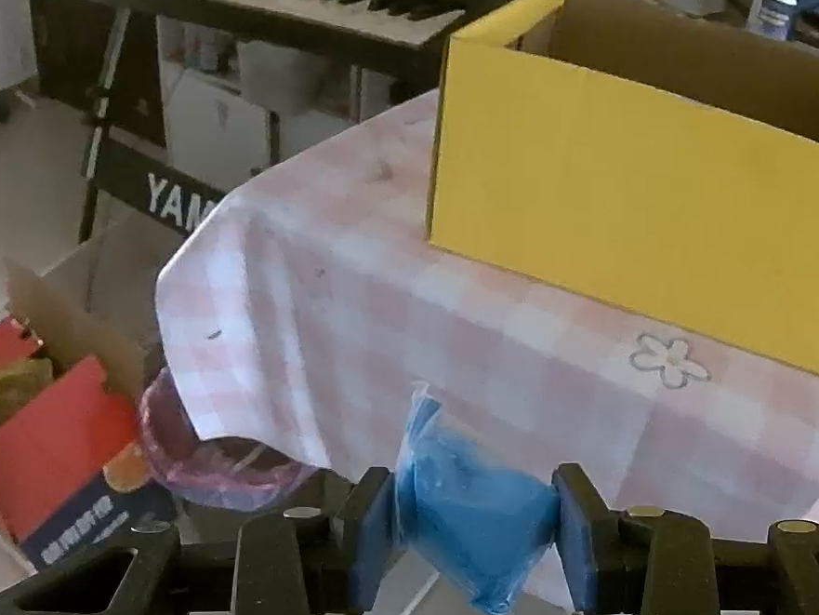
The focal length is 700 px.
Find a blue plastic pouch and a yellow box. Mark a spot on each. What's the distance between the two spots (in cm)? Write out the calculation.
Blue plastic pouch: at (479, 517), depth ≈ 13.4 cm
Yellow box: at (721, 181), depth ≈ 29.3 cm
Difference across the image ≈ 14.6 cm
Depth difference = 29.3 − 13.4 = 15.9 cm
Straight-line distance = √(difference across the image² + depth difference²) = √(14.6² + 15.9²) = 21.6 cm
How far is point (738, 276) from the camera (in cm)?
31.8
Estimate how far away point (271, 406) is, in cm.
50.3
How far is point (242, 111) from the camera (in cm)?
129.0
